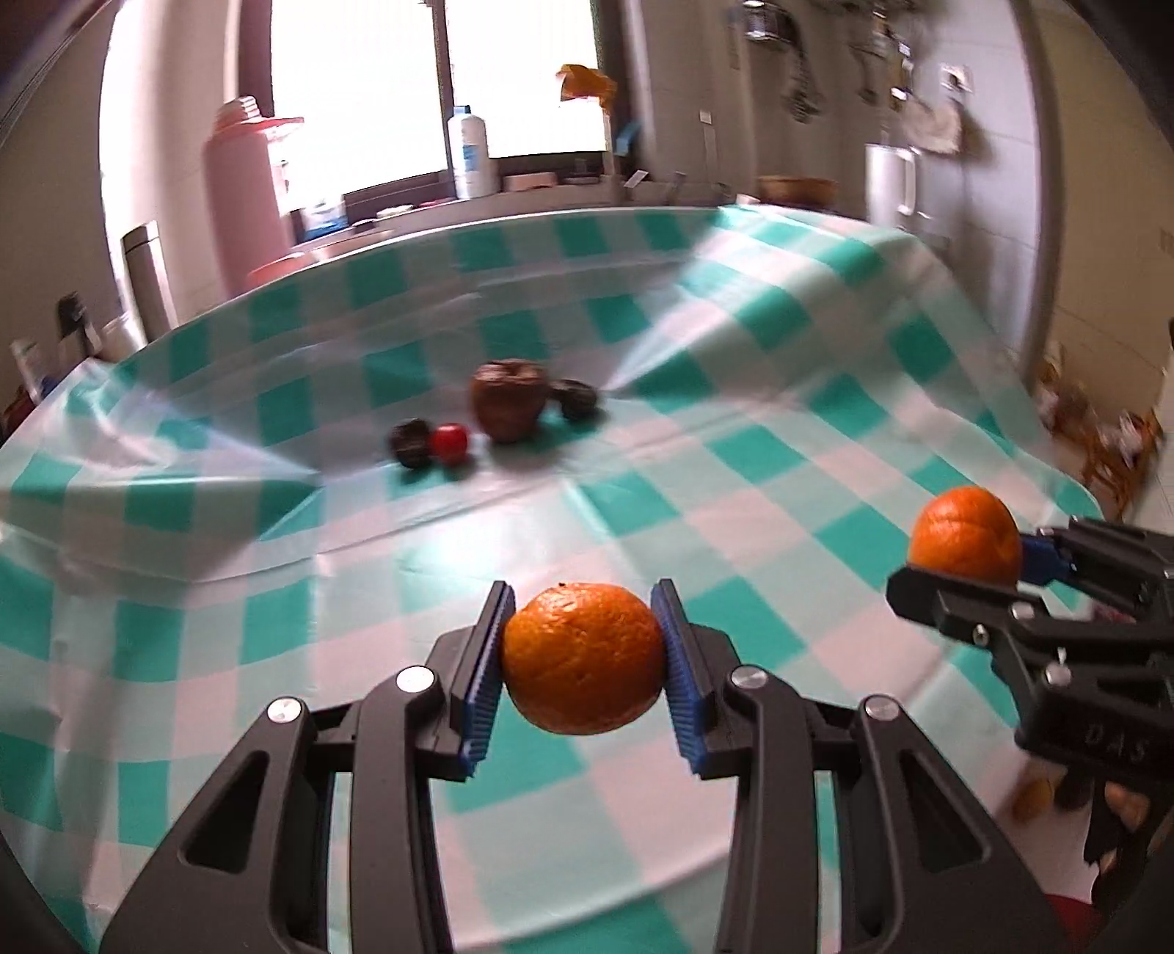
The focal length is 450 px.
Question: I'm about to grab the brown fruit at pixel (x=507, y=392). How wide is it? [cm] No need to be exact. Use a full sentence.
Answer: The brown fruit at pixel (x=507, y=392) is approximately 6 cm in width.

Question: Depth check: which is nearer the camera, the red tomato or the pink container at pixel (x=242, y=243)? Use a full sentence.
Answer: Of the red tomato and the pink container at pixel (x=242, y=243), nearest the camera position is the red tomato.

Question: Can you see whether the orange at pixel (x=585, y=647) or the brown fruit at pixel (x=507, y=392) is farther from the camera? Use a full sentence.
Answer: When the orange at pixel (x=585, y=647) and the brown fruit at pixel (x=507, y=392) are compared by camera distance, the farther is the brown fruit.

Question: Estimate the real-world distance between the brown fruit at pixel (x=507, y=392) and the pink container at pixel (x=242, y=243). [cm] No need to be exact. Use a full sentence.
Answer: Between the brown fruit at pixel (x=507, y=392) and the pink container at pixel (x=242, y=243), the distance is 53 cm.

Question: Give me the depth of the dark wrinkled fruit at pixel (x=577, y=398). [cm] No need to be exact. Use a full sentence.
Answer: The dark wrinkled fruit at pixel (x=577, y=398) is at a depth of 37 cm.

